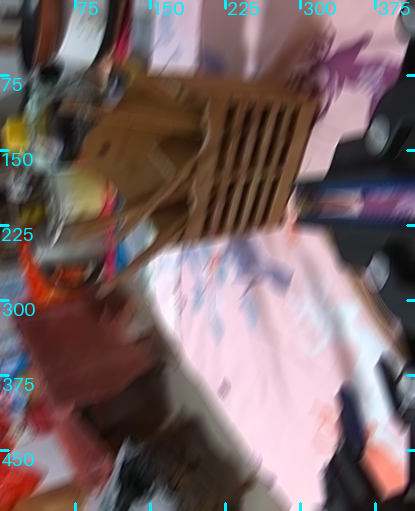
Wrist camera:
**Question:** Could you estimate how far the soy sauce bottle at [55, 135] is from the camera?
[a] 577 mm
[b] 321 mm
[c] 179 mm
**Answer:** b

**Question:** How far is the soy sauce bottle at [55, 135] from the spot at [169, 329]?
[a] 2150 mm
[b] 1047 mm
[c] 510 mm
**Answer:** c

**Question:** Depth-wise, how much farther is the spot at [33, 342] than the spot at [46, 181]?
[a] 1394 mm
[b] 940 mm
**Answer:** b

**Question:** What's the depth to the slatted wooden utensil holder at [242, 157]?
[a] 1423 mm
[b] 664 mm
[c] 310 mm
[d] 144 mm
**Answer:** c

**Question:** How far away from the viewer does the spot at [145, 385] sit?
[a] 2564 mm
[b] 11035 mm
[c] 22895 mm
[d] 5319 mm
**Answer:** a

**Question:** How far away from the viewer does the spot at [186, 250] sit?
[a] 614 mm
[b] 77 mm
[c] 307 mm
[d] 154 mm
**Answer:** a

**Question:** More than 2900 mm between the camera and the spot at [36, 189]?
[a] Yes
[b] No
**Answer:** b

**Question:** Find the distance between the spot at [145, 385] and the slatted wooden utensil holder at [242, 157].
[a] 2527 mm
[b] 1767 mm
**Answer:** a

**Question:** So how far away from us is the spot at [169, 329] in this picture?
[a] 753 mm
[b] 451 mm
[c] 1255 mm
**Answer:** a

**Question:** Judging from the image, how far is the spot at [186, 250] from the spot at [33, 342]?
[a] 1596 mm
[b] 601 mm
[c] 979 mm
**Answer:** a

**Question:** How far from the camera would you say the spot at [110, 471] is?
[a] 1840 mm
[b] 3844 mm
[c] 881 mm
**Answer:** a

